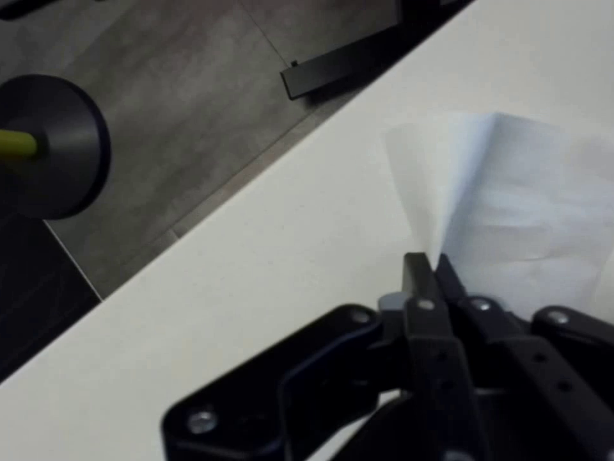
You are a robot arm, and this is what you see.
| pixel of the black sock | No black sock in view |
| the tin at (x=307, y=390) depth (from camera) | Not in frame |
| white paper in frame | Yes |
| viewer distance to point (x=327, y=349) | 0.106 metres |
